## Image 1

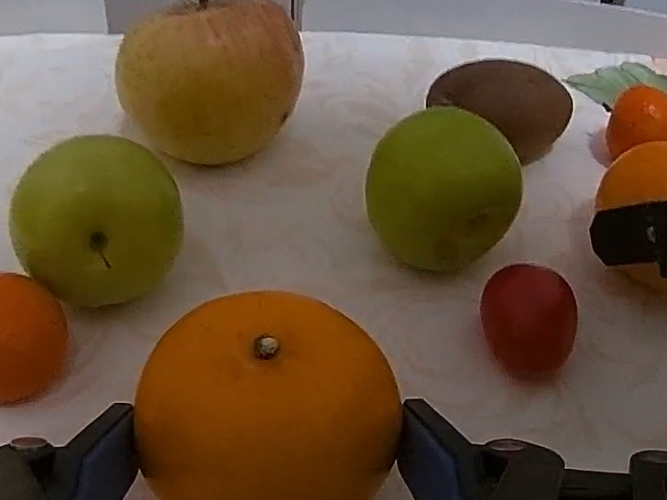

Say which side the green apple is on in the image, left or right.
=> Left
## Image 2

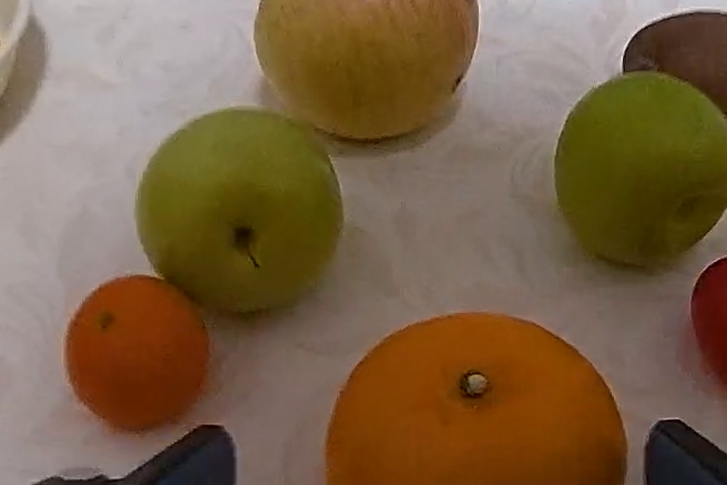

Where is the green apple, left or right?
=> Left
